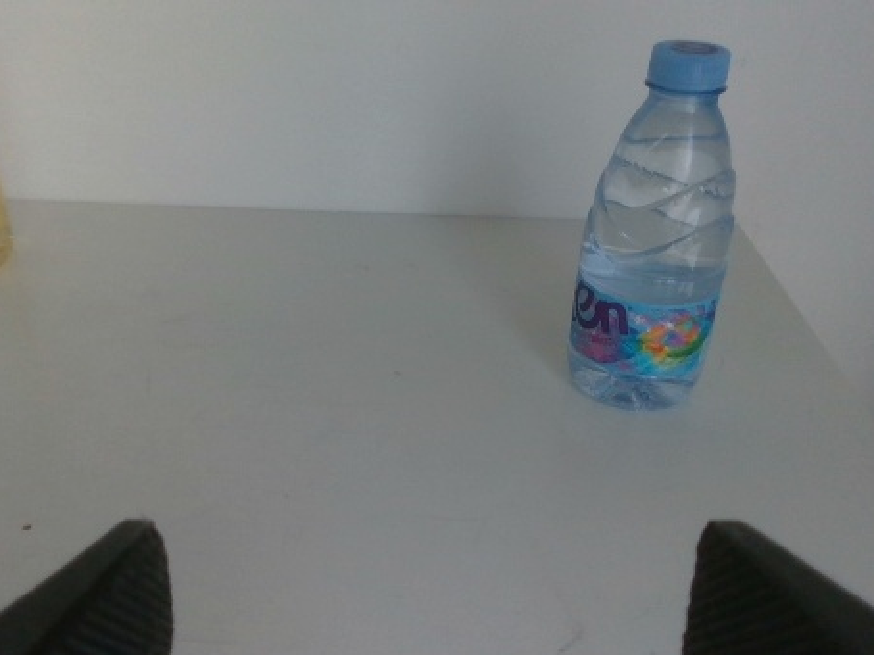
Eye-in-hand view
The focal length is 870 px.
### Up or down, going by the wrist camera, to point the end effector at the blue cap? Answer in JSON.
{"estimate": "up"}

### how far ahead of the gripper tips is the bottle @ x=659, y=227 along its axis
(in cm) Answer in JSON.
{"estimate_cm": 27.5}

### Is the blue cap leftward or rightward of the gripper? Answer in JSON.
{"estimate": "right"}

### Do you need to move left to be aligned with the bottle @ x=659, y=227? Answer in JSON.
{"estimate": false}

### After going 60 centimeters forward, am I still short of the blue cap? Answer in JSON.
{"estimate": false}

